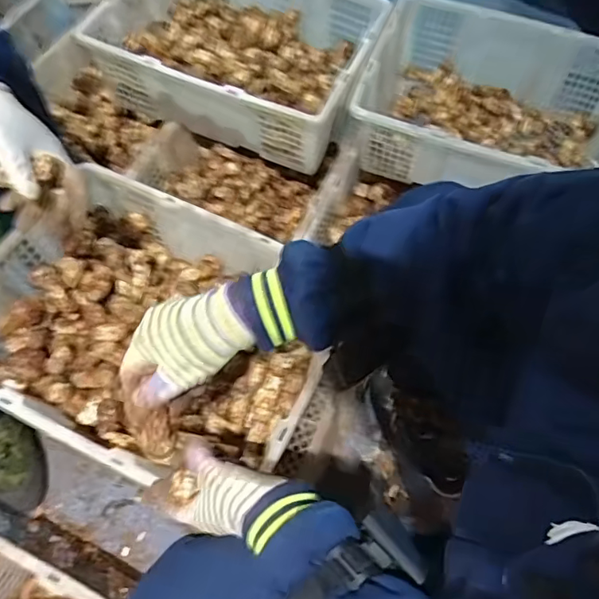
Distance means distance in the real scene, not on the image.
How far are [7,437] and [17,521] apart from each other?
0.142 metres

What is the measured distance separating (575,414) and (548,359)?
0.043m

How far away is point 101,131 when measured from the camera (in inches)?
45.63

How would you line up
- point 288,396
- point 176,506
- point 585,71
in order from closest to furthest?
point 176,506
point 288,396
point 585,71

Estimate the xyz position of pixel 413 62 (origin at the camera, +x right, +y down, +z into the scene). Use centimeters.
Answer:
(24.0, -49.8, 111.0)

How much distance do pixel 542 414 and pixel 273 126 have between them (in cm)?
76.4

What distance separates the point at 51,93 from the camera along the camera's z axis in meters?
1.244

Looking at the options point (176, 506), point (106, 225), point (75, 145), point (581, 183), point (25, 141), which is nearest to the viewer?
point (581, 183)

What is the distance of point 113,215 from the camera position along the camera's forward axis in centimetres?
85.5

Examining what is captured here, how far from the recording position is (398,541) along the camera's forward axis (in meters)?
0.439

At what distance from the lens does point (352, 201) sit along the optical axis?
1044 mm

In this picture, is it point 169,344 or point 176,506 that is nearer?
point 169,344

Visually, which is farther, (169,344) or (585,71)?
(585,71)

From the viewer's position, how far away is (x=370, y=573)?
1.331 ft

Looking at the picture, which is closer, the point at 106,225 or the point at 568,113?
the point at 106,225

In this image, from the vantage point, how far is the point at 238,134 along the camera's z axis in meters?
1.030

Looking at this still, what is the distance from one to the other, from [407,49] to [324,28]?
0.190 meters

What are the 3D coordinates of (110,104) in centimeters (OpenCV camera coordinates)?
(-42.4, -43.8, 123.0)

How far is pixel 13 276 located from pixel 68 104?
588mm

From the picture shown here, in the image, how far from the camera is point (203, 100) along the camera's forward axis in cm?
96.9

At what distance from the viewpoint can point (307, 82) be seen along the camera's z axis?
102.4cm

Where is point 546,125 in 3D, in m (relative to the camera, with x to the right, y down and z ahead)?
(0.495, -0.348, 1.037)

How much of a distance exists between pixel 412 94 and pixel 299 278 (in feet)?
2.603
